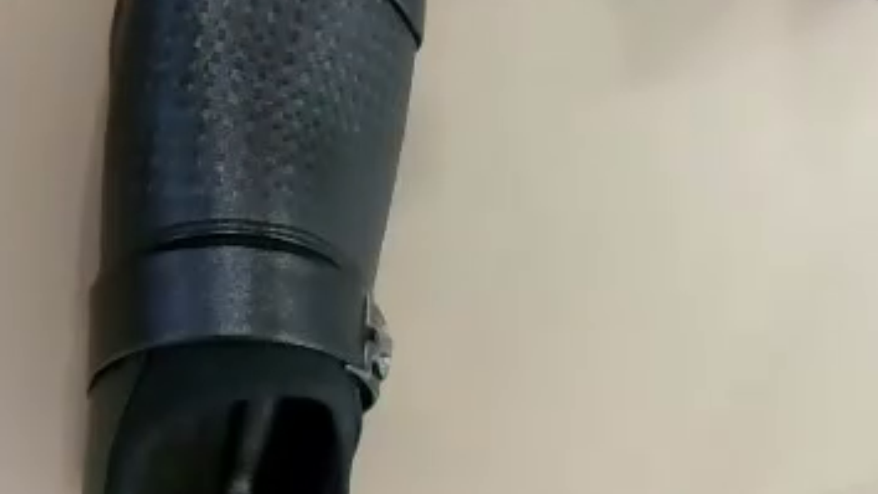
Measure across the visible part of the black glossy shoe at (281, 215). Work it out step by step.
Real size ≈ 7.6 cm
Opposite edges: (105, 197), (384, 226)
Apparent size = sqrt((384 - 105)^2 + (226 - 197)^2) = 281 px
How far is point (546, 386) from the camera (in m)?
0.404
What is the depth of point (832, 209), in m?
0.454
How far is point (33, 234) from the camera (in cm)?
26.2
